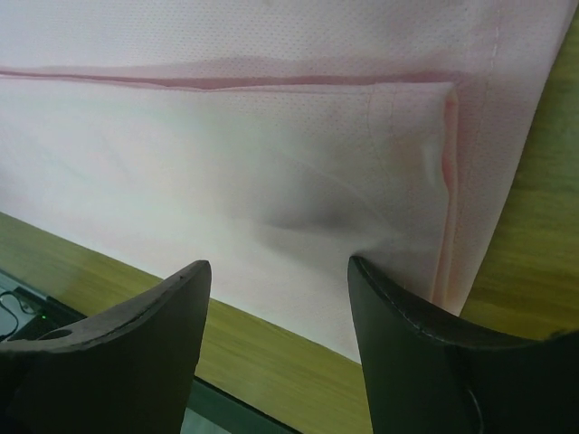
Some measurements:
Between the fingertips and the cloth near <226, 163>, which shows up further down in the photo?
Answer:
The fingertips
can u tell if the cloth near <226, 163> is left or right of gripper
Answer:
Left
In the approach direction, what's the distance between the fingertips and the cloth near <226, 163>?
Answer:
2.8cm
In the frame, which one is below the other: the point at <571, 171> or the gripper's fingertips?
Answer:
The gripper's fingertips
